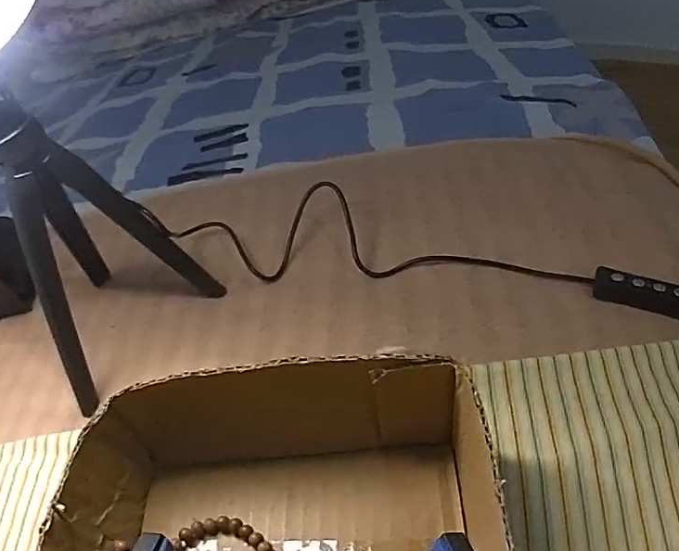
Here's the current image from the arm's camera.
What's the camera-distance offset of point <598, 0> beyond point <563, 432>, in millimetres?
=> 1049 mm
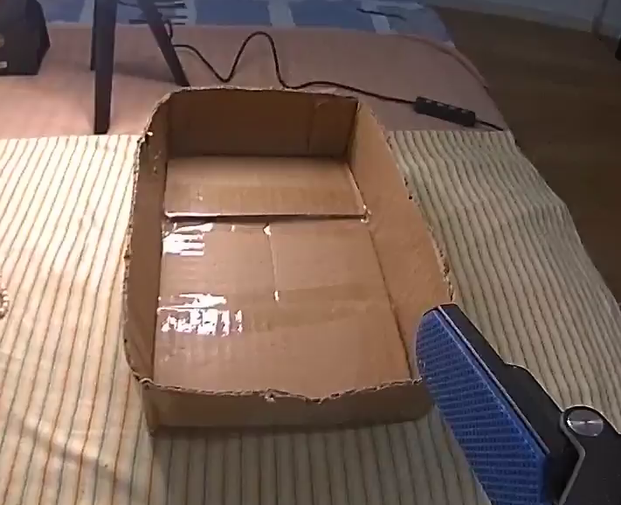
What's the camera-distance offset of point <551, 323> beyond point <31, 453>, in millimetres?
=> 120 mm
